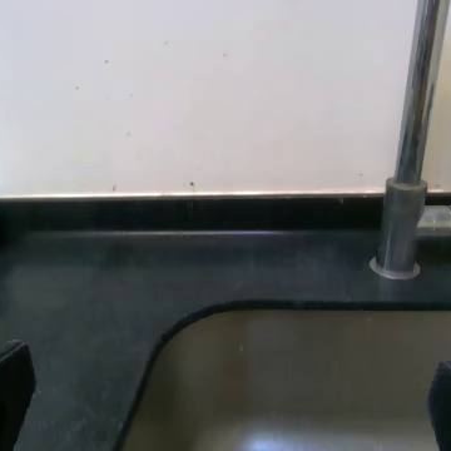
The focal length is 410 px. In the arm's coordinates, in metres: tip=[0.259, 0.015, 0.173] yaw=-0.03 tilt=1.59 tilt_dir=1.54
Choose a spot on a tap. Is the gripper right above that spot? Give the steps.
Tap: at (411, 138)
Spot straight below the gripper: below the image
Gap right in the image: about 0.161 m
Gap up in the image: about 0.311 m
Image right, in the arm's axes = (cos(yaw), sin(yaw)) = (cos(-0.03), sin(-0.03)) = (1.000, -0.030)
Image up, in the arm's axes = (-sin(yaw), cos(yaw)) = (0.030, 1.000)
Move = gap right * image right + gap up * image up = 0.161 * (1.000, -0.030) + 0.311 * (0.030, 1.000) = (0.170, 0.306) m
Target = tip + move = (0.259, 0.015) + (0.170, 0.306) = (0.429, 0.321) m
Distance to move = sqrt(0.170^2 + 0.306^2) = 0.350 m
Lined up (within 0.02 m)? 0.350 >= 0.02, so no
